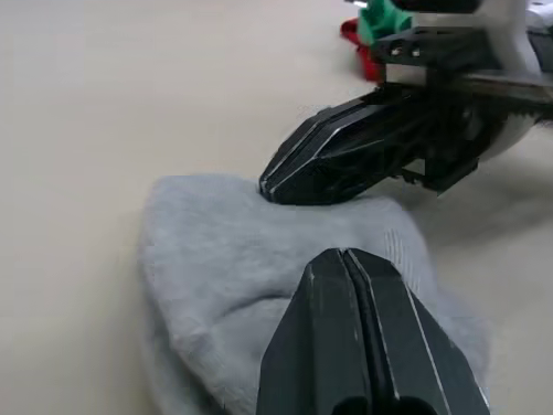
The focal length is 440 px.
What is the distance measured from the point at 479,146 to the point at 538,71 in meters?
0.035

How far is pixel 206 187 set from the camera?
150 mm

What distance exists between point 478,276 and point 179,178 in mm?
116

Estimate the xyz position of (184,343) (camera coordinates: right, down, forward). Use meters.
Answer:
(-0.018, 0.026, 0.083)

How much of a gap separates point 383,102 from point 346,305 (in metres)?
0.116

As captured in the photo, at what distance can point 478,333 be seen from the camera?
118mm

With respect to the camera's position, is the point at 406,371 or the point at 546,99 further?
the point at 546,99

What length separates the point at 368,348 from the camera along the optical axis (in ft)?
0.206

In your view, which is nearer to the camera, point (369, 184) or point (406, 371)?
point (406, 371)

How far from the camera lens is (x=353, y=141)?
148 mm

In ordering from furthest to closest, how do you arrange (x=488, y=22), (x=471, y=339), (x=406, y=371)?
(x=488, y=22) > (x=471, y=339) > (x=406, y=371)

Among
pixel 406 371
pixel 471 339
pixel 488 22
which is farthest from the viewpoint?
pixel 488 22

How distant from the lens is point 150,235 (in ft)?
0.413

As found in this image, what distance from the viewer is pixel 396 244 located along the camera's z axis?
12.3 cm

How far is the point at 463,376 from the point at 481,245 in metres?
0.133

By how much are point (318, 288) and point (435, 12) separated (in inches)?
5.37

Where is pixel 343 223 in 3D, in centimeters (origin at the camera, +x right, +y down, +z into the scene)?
(2.0, 0.5, 12.6)

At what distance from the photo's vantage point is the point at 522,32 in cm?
15.8

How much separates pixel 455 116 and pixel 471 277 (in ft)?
0.211

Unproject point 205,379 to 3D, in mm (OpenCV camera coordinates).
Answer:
(-13, 31, 78)

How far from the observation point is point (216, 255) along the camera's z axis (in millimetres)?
113

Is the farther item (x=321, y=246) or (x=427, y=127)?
(x=427, y=127)

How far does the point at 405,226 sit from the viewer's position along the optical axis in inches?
5.21
